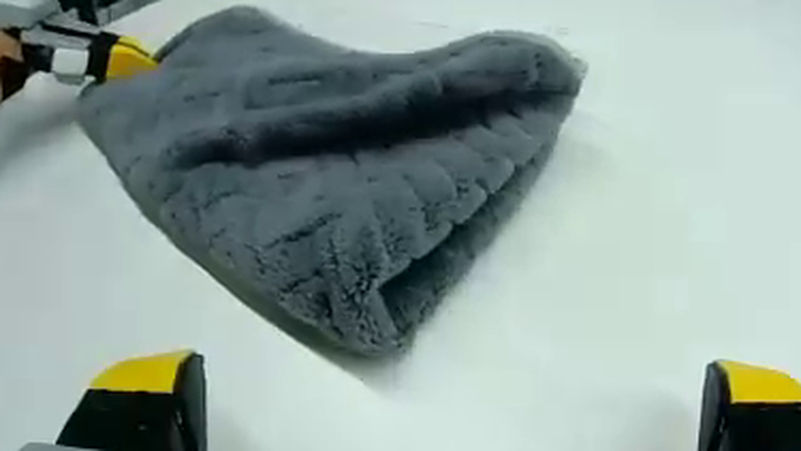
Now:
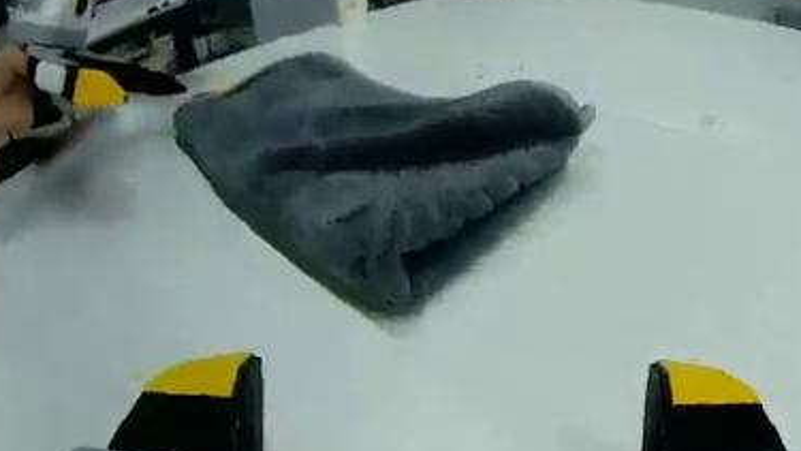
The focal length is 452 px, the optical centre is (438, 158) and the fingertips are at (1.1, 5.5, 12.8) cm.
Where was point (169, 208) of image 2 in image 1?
[82, 212]
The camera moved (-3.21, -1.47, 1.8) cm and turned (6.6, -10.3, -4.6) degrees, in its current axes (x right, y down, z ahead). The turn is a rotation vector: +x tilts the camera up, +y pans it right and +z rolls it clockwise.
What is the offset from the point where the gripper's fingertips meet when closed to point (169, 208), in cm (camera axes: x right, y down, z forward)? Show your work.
Same point in image 1: (82, 212)
Lens distortion: too large to triangulate
Depth by eye ≈ 24.9 cm
Right of the camera ≈ -17.1 cm
Down from the camera ≈ 3.2 cm
From the fingertips = (right, down, depth) − fingertips = (-17.1, 3.2, 24.9) − (1.1, 5.5, 12.8) = (-18.2, -2.3, 12.1) cm
If I closed now, would that point be between the fingertips? no
